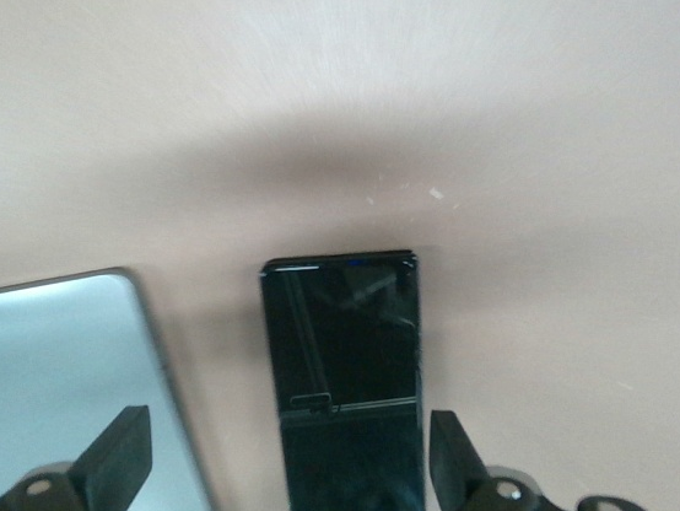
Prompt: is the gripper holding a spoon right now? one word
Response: No

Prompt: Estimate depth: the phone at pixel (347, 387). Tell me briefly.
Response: Approximately 0.231 m.

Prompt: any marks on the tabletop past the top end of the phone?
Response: Yes, there are a few small whitish flecks on the surface there.

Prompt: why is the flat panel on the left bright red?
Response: It's not red, it's pale silvery blue.

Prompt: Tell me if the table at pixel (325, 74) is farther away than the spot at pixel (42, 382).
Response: no

